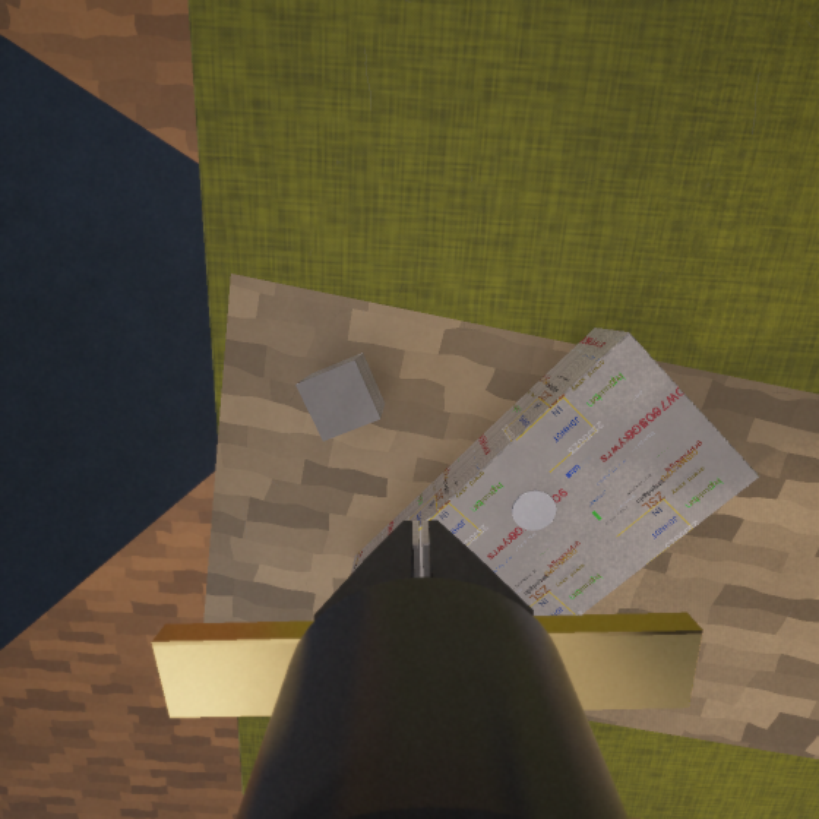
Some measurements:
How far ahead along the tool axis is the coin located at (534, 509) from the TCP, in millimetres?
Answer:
The fingertips would come level with the coin located at (534, 509) after a forward move of 62mm.
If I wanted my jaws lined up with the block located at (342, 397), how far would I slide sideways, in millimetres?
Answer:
The left/right gap between the gripper fingers and the block located at (342, 397) measures 38mm to the left.
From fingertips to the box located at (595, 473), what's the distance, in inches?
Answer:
Measured from the fingertips, the box located at (595, 473) is 4.3in away.
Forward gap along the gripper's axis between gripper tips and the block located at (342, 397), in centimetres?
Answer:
For the fingertips to be even with the block located at (342, 397), the arm must advance 7.0cm.
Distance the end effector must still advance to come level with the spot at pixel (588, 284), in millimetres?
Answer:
To be level with the spot at pixel (588, 284), the gripper must still advance 102mm.
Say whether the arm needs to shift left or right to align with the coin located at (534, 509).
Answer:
To grasp the coin located at (534, 509), the jaws have to slide right.
